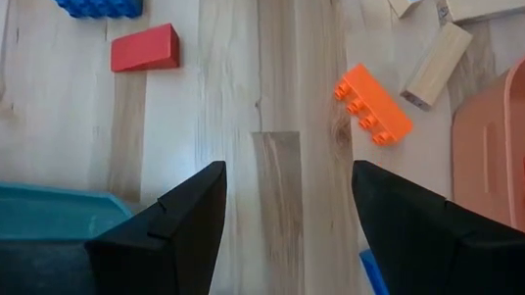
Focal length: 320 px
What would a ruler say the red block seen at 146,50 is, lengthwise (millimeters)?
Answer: 62
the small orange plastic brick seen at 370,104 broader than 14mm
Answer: yes
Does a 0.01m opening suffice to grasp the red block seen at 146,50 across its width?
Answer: no
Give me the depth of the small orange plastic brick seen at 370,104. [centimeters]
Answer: 24.1
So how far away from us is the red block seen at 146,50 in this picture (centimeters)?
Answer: 26.2
